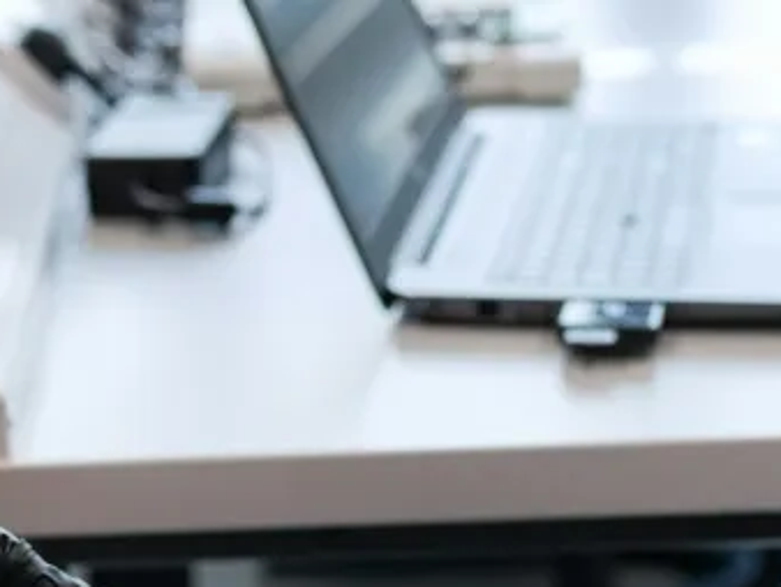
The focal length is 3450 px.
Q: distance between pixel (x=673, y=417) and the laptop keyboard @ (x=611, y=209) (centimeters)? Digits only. 33
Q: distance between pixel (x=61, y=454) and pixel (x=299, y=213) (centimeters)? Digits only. 49
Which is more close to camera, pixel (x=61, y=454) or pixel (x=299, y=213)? pixel (x=61, y=454)
